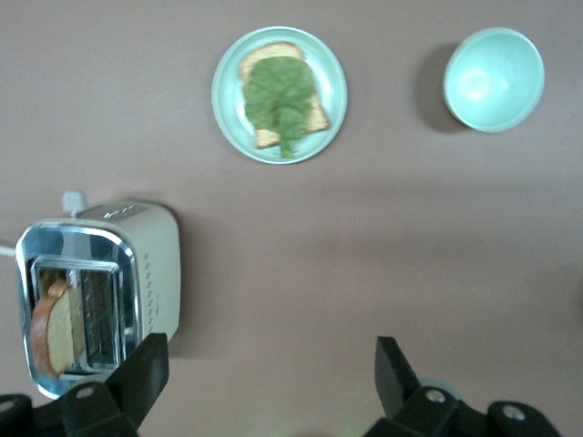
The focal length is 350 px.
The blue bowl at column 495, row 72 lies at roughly 0.527 metres from the camera.
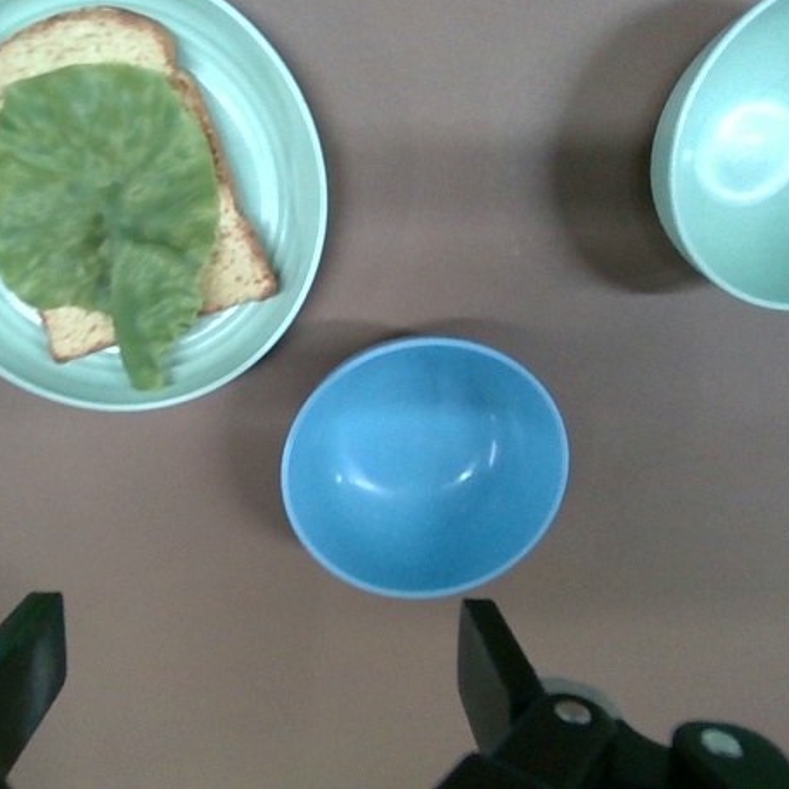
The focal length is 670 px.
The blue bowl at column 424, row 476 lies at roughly 0.371 metres from the camera.
